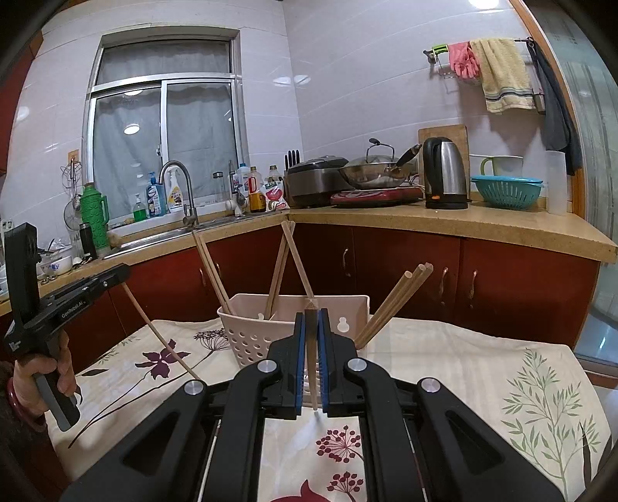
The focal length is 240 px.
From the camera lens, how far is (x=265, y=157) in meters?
1.488

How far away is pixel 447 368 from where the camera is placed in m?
0.301

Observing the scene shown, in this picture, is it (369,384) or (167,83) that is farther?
(167,83)

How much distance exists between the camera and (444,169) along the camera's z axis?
1.912ft

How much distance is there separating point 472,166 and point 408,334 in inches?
32.24

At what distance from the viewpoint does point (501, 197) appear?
56.5 centimetres

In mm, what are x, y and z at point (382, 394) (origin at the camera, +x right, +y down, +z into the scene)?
(21, 40, 61)

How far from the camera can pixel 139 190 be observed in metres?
1.065

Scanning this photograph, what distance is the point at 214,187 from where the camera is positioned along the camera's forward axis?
1435 millimetres

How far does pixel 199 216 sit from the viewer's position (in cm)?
127.1

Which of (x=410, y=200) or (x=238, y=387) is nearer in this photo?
(x=238, y=387)

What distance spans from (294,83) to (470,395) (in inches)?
80.95

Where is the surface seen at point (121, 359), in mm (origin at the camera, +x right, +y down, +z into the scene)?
(-437, 229, 383)

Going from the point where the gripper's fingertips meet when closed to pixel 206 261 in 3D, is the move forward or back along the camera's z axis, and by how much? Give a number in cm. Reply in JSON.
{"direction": "forward", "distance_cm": 16.1}

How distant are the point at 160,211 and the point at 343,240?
40.91 inches

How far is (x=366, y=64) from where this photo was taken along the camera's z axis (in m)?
0.997

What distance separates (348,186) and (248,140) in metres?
0.803

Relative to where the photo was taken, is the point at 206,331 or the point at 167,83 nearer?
the point at 206,331

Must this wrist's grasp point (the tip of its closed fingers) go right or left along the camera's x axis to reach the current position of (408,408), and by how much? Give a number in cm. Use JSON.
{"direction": "right", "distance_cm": 3.0}

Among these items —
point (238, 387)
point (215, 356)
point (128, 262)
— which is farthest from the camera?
point (128, 262)

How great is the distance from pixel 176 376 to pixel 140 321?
493mm

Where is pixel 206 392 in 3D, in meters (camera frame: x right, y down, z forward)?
(-0.033, 0.043, 0.062)

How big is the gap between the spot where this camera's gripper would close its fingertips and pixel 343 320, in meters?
0.175

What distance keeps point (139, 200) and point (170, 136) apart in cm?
52.7

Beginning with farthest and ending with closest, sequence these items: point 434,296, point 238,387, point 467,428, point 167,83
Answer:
point 167,83 > point 434,296 > point 238,387 > point 467,428

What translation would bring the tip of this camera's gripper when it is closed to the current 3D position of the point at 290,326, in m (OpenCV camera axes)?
(-0.023, 0.034, 0.115)

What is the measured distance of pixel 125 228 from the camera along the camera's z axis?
100.3 cm
